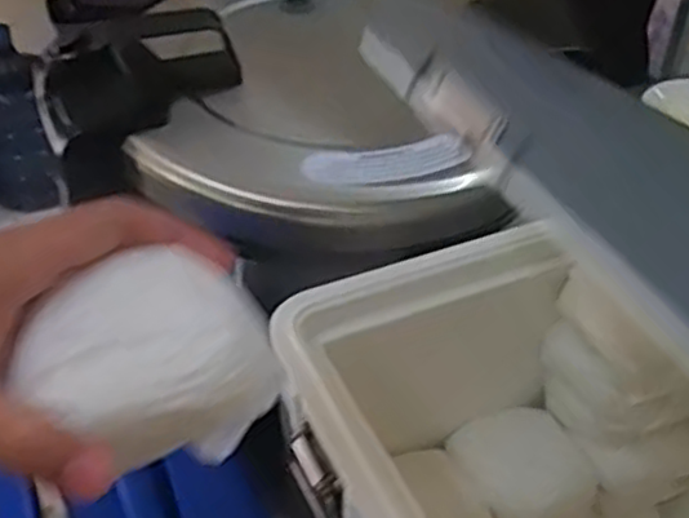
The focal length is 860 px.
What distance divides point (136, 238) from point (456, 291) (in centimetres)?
25.7

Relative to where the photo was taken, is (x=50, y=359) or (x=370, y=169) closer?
(x=50, y=359)

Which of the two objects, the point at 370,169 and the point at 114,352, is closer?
the point at 114,352

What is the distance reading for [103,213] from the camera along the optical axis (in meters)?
0.32

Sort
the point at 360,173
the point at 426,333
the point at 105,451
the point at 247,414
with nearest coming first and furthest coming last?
the point at 105,451
the point at 247,414
the point at 426,333
the point at 360,173

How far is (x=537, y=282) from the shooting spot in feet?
1.81

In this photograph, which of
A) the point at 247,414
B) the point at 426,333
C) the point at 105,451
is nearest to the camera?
the point at 105,451

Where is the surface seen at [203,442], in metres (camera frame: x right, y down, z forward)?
(-0.052, 0.068, 0.320)

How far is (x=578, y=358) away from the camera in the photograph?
1.812ft

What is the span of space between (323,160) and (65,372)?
333 mm

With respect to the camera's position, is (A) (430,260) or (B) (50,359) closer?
(B) (50,359)

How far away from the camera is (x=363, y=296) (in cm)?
51.7

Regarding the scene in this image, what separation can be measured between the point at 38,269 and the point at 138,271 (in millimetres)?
35

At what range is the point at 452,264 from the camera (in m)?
0.54

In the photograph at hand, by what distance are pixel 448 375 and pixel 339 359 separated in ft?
0.29

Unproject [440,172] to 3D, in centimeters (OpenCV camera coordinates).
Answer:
(6.8, -6.1, 60.3)

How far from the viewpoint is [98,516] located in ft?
1.52

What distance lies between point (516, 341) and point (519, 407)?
0.07 metres

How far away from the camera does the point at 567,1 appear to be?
2067mm

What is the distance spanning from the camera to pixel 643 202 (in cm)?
56.2

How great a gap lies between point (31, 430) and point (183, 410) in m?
0.05

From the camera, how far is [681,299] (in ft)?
1.81

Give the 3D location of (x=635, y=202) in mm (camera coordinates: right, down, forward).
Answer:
(192, -38, 564)
